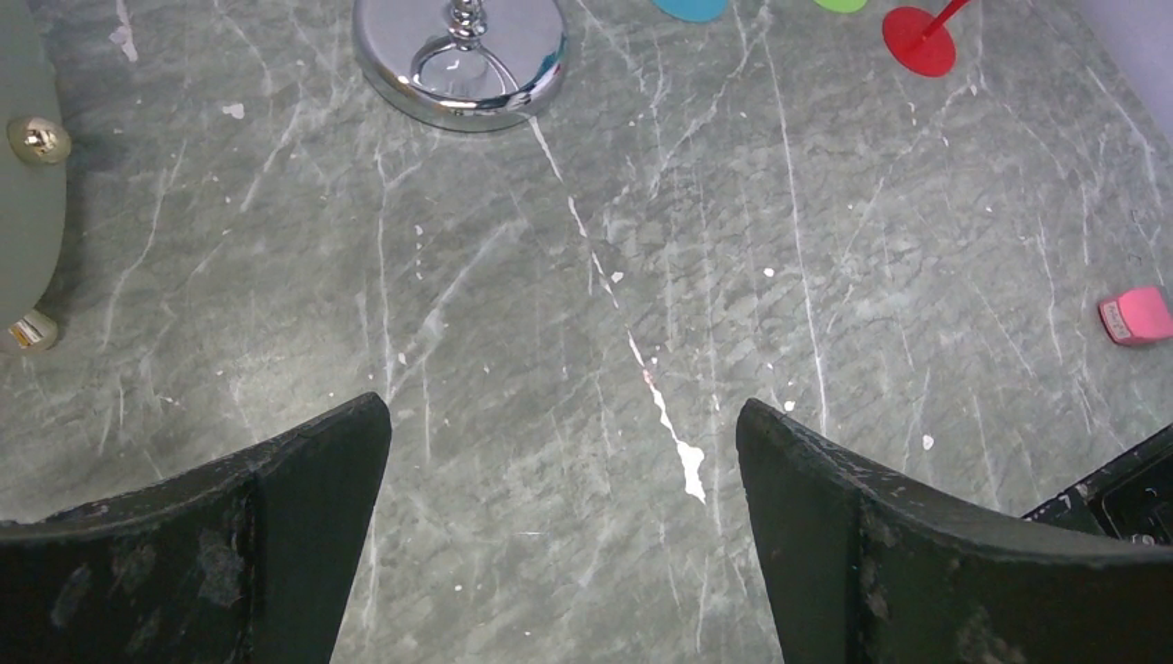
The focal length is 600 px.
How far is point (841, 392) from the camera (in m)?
0.406
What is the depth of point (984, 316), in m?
0.453
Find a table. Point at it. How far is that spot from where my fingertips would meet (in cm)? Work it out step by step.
Where the fingertips would meet: at (560, 406), depth ≈ 14.9 cm
Table: at (560, 430), depth ≈ 35.4 cm
Ahead = object depth - fingertip depth = 35.4 - 14.9 = 20.5 cm
Right of the fingertips ≈ -0.8 cm
Down from the fingertips ≈ 3.9 cm
Distance = sqrt(ahead^2 + right^2 + down^2) = sqrt(20.5^2 + (-0.8)^2 + 3.9^2) = 20.9 cm
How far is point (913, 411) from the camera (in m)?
0.414
